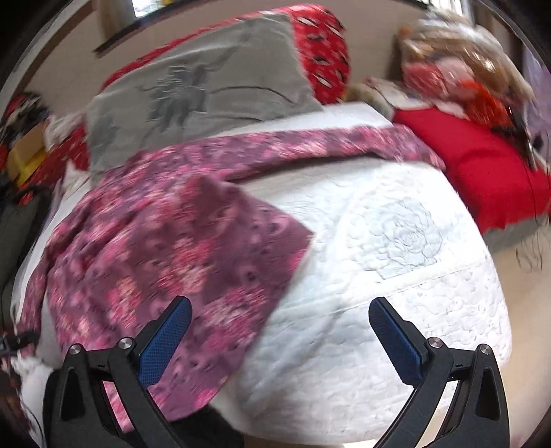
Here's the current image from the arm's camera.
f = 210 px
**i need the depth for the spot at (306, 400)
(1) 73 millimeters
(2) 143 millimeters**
2

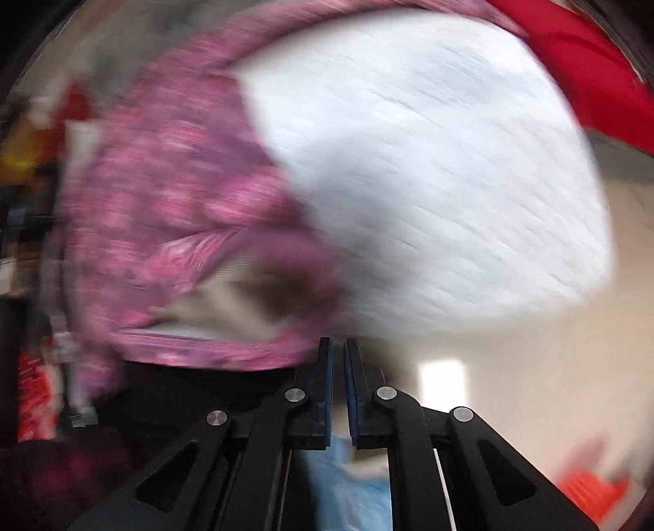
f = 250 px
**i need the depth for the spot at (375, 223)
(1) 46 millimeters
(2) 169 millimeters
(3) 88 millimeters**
2

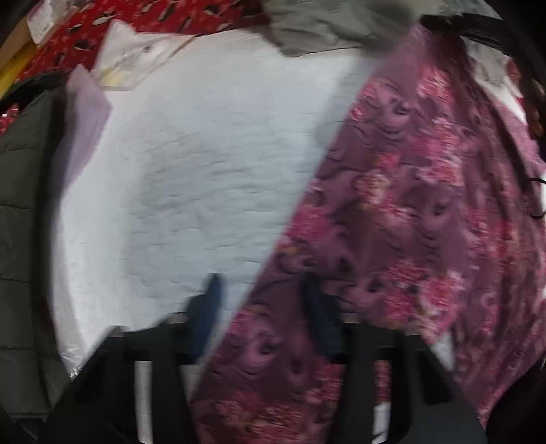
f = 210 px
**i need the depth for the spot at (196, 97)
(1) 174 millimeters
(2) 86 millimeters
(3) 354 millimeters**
1

